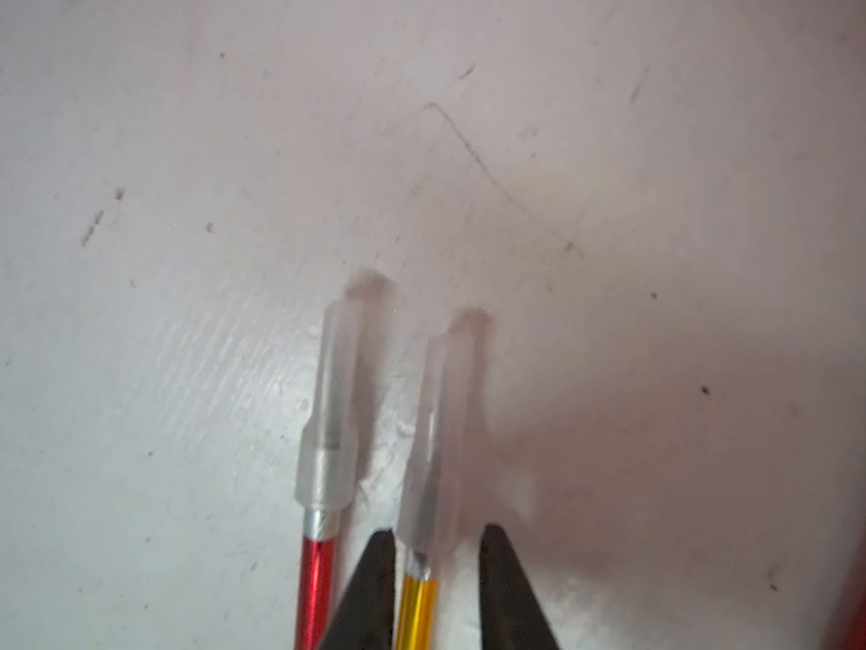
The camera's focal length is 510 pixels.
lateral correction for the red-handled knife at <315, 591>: Left
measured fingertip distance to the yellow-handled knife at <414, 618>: 2.7 cm
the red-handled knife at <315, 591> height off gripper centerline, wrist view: Down by 2.4 cm
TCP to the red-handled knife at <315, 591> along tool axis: 0.9 cm
